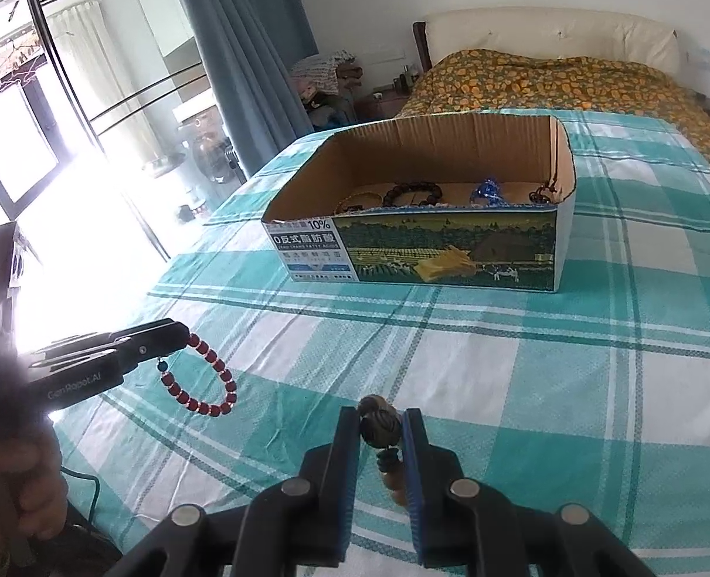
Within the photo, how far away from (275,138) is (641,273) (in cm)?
193.3

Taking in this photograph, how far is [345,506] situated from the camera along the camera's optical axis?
0.239ft

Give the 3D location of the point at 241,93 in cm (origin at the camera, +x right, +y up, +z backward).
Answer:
(-60.9, 104.4, -165.3)

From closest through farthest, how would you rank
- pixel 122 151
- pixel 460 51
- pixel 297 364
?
pixel 297 364
pixel 460 51
pixel 122 151

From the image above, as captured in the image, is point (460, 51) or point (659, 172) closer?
point (659, 172)

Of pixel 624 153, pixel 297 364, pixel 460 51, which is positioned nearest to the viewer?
pixel 297 364

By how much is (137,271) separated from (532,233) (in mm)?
3003

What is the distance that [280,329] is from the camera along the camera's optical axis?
346mm

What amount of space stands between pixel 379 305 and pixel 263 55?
1961 millimetres

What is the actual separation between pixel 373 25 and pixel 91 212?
8.818ft

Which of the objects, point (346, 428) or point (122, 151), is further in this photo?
point (122, 151)

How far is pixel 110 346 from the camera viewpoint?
186 millimetres

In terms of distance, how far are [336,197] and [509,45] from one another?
6.729 feet

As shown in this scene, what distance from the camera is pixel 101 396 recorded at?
0.37 metres

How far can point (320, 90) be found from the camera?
2154mm

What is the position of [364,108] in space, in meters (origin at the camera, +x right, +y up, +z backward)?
(0.050, 1.296, -2.367)

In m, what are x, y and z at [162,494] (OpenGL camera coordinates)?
(-0.170, -0.171, -0.240)

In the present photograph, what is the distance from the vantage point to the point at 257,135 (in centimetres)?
180.3

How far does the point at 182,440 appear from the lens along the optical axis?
0.915 feet

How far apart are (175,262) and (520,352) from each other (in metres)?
0.54

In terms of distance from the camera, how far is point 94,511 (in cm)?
24.0

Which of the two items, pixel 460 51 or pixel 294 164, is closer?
pixel 294 164

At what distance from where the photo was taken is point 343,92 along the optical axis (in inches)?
88.27
